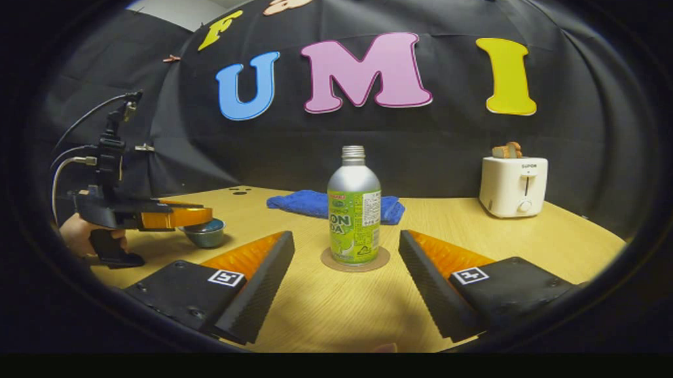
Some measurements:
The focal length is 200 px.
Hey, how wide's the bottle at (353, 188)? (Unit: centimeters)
about 5.8 cm
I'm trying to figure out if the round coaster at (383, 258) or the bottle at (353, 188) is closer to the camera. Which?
the bottle
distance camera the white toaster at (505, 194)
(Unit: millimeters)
about 319 mm
